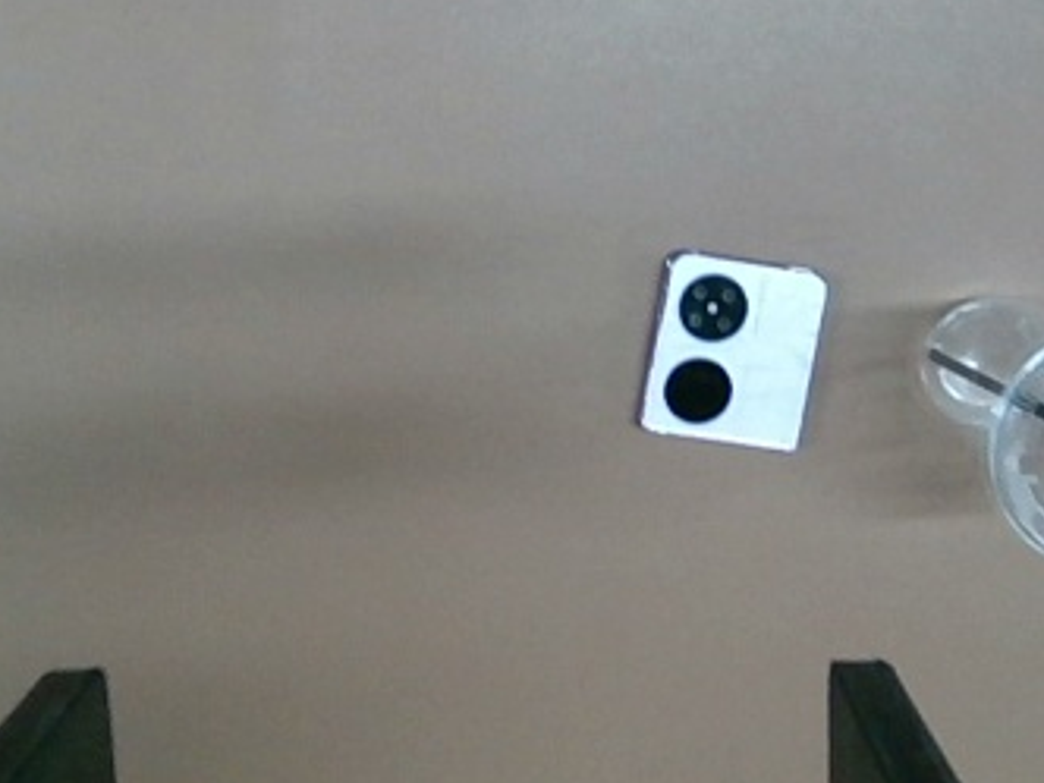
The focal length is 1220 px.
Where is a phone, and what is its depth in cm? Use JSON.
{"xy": [737, 322], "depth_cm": 55.9}
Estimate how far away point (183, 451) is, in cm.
57.5
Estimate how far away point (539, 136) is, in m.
0.560
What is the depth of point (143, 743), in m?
0.594
